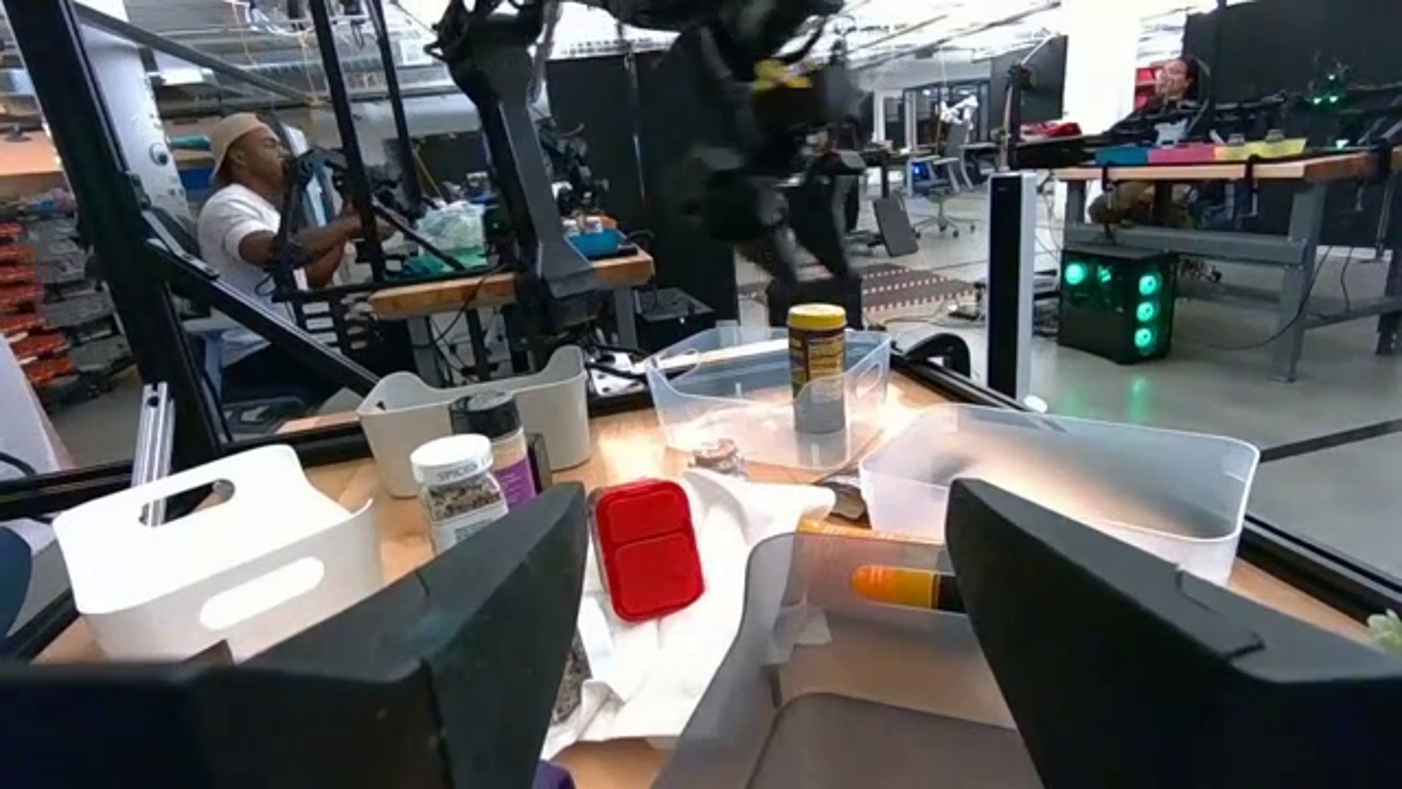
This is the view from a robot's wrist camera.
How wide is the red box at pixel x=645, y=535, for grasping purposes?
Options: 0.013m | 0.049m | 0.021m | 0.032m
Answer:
0.049m
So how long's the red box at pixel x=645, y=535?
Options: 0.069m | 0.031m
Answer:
0.069m
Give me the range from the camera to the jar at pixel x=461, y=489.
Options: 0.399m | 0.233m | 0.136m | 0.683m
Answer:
0.399m
